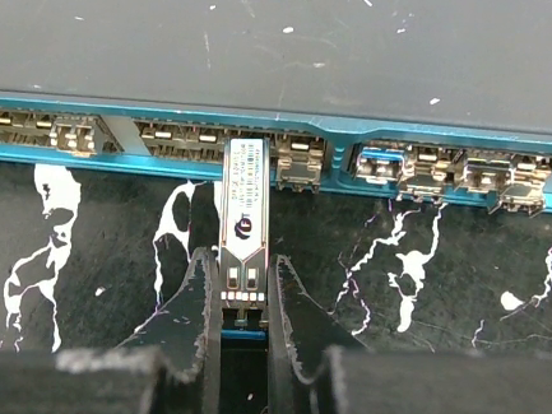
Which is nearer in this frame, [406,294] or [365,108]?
[365,108]

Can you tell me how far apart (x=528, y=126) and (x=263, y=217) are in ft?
0.240

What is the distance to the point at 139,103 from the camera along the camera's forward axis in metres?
0.137

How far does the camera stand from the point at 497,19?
0.470 feet

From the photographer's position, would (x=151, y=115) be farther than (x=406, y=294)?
No

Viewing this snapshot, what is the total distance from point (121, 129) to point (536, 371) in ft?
0.461

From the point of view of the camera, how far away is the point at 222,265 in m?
0.131

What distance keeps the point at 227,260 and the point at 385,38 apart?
0.076m

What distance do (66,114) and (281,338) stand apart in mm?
99

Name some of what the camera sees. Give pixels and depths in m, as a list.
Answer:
- plug [245,215]: 0.135 m

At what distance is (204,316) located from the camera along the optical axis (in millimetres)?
94

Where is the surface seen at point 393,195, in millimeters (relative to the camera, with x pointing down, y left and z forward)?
(-4, -39, 167)

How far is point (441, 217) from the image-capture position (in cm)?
16.8

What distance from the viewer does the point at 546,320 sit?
156mm

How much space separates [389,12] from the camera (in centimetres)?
14.5

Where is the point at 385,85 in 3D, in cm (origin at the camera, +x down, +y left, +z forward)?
(-3.3, -3.0, 13.7)

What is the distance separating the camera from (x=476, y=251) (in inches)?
6.46
